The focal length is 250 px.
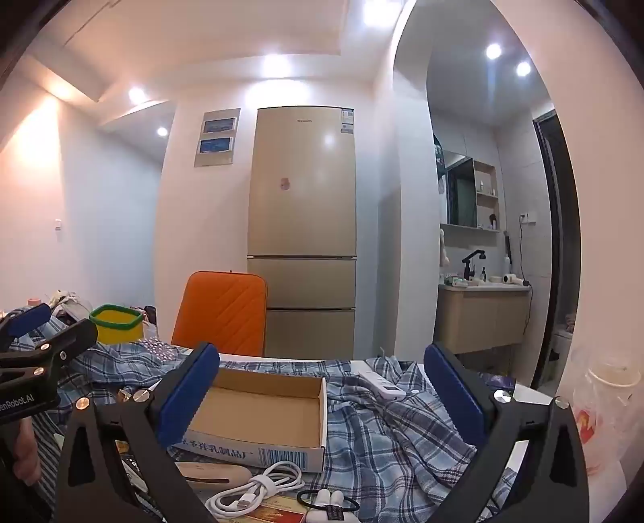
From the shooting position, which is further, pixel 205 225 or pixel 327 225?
pixel 205 225

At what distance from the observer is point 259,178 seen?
1120mm

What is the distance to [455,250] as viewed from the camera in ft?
5.564

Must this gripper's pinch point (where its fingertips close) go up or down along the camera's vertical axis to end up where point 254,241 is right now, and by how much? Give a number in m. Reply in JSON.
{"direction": "up", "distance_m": 0.177}

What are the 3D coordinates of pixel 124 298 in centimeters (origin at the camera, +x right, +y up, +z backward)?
(-253.3, -34.7, -242.0)

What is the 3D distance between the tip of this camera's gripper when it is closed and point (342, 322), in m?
1.068

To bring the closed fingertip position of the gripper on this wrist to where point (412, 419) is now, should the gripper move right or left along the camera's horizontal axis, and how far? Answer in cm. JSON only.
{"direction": "right", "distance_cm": 11.6}

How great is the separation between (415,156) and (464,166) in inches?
29.55

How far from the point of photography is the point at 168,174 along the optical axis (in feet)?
5.150

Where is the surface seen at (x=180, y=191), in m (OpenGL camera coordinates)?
(-1.072, 0.604, -1.584)

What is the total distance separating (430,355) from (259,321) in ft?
2.085

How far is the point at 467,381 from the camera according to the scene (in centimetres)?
6.9

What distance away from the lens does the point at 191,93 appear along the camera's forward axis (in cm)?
153.4

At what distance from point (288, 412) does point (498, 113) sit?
2.557 m

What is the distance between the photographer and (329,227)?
45.21 inches

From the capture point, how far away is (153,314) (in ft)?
7.979

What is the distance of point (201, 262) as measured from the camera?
162.0cm

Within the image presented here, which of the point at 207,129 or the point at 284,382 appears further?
the point at 207,129

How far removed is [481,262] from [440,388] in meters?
2.005

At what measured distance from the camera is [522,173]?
4.696 feet

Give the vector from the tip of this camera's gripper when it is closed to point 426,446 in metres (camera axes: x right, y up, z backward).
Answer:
(0.121, -0.168, -0.087)

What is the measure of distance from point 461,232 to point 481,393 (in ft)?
6.430

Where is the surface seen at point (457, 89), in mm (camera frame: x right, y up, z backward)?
(1088, 1453, -1350)

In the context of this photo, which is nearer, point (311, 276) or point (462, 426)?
point (462, 426)

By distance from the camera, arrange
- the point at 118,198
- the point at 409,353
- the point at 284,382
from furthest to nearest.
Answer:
the point at 118,198 > the point at 409,353 > the point at 284,382

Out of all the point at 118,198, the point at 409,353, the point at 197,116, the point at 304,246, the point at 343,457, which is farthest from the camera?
the point at 118,198

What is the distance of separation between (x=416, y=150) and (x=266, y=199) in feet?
2.913
